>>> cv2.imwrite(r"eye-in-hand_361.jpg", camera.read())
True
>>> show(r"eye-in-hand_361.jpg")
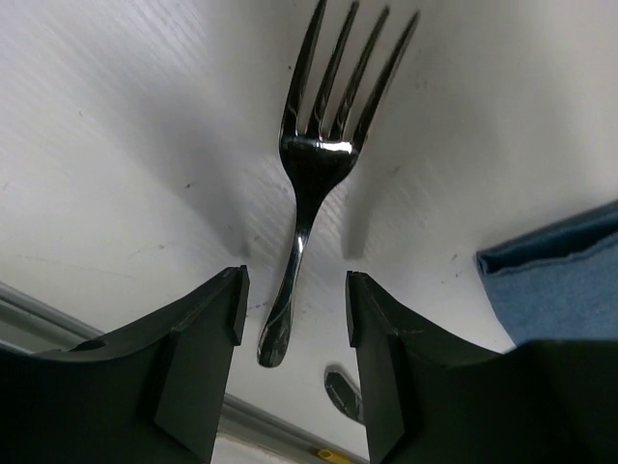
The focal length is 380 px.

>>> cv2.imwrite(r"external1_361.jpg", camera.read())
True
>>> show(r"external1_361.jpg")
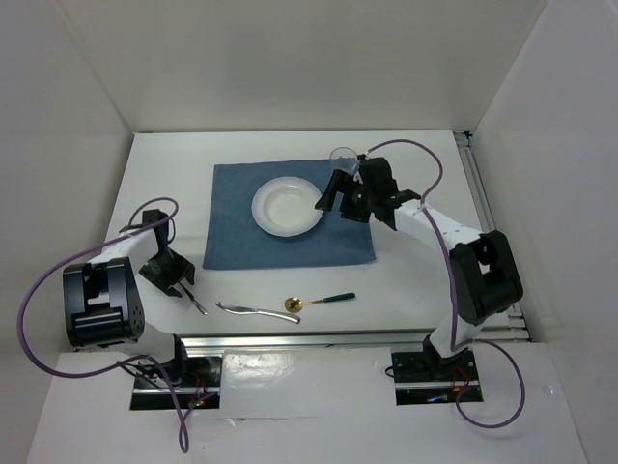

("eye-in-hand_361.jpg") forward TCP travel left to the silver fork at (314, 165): 1.1 cm.
